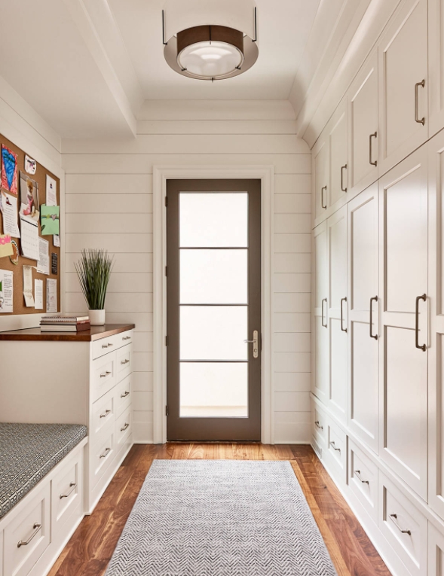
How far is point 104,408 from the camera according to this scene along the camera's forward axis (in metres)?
2.74

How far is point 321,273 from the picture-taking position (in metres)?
3.29

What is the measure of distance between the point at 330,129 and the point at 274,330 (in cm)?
156

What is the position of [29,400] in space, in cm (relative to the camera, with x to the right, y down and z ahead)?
(-103, 61, 242)

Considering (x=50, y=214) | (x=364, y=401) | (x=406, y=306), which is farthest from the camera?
(x=50, y=214)

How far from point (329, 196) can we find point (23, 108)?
2076 millimetres

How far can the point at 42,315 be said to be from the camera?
3.19 metres

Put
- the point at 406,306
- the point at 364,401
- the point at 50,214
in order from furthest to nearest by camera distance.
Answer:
the point at 50,214 → the point at 364,401 → the point at 406,306

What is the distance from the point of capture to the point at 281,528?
225 cm

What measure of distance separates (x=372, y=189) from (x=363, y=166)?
0.20 m

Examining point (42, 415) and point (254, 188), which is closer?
point (42, 415)

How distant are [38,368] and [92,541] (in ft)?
2.98

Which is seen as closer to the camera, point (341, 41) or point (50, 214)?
point (341, 41)

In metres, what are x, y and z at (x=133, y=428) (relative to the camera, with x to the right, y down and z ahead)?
(-0.71, 1.12, 3.61)

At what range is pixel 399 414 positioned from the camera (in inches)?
73.5

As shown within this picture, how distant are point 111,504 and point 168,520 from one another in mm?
407

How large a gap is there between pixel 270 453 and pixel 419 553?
179 cm

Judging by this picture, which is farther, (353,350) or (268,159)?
(268,159)

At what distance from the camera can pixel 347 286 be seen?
2.61m

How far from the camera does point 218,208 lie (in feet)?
12.1

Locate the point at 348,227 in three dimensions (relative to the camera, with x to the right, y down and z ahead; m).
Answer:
(0.72, -0.35, 2.58)

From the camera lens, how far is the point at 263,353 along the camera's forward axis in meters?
3.61

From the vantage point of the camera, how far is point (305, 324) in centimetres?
362
